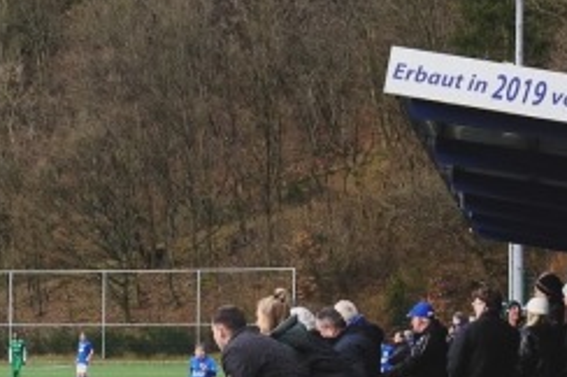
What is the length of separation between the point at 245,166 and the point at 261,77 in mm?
3665

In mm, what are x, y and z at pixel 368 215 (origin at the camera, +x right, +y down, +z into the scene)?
(3032, 957, 70465)

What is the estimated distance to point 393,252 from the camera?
6789 centimetres

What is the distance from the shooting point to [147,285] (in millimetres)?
70487

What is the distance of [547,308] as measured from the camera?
19.2m

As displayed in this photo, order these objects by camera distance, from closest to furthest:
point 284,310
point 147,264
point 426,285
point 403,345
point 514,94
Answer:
point 284,310, point 514,94, point 403,345, point 426,285, point 147,264

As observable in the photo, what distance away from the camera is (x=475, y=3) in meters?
67.5

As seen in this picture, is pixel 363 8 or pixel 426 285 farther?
pixel 363 8

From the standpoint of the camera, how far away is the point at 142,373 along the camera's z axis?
55837 mm

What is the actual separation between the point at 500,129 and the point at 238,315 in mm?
6397

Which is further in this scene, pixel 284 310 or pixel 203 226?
pixel 203 226

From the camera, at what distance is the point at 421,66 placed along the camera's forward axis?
1668cm

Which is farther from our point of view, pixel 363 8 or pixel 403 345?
pixel 363 8

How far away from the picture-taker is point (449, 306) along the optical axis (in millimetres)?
53943

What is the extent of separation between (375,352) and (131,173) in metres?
62.1

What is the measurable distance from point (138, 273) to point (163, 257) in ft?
22.3

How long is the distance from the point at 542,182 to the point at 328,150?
55.0 m

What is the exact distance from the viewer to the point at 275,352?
11.4m

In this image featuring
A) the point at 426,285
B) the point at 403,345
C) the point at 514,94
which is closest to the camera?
the point at 514,94

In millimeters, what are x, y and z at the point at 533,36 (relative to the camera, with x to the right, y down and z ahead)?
(8101, -4946, 64131)

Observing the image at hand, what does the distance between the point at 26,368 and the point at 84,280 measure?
10.3 metres

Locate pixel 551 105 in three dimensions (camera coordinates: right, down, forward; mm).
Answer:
(2219, -683, 16360)

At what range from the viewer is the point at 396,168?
239 feet
